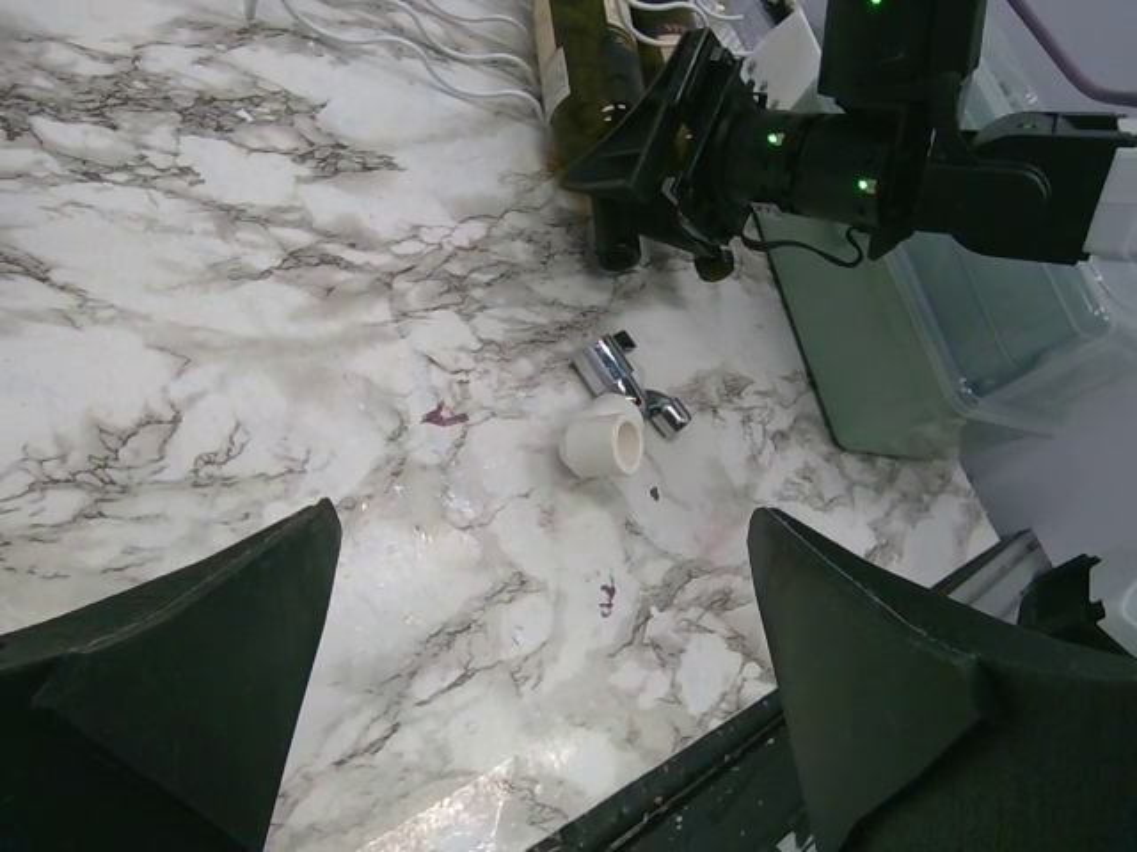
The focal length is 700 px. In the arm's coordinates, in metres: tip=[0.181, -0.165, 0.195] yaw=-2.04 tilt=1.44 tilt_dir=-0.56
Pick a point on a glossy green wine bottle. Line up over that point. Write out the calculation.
Glossy green wine bottle: pixel (587, 52)
Spot straight below the gripper: (295, 674)
Gap right in the image ≈ 0.095 m
Gap up in the image ≈ 0.417 m
Image right, in the arm's axes = (cos(yaw), sin(yaw)) = (cos(-2.04), sin(-2.04)) = (-0.452, -0.892)
Image up, in the arm's axes = (-sin(yaw), cos(yaw)) = (0.892, -0.452)
Move = gap right × image right + gap up × image up = 0.095 × (-0.452, -0.892) + 0.417 × (0.892, -0.452) = (0.329, -0.273) m
Goal = tip + move = (0.181, -0.165) + (0.329, -0.273) = (0.510, -0.438) m
Length of the move = √(0.329² + (-0.273)²) = 0.428 m
Lined up before moving (within 0.02 m)? 0.428 ≥ 0.02, so no
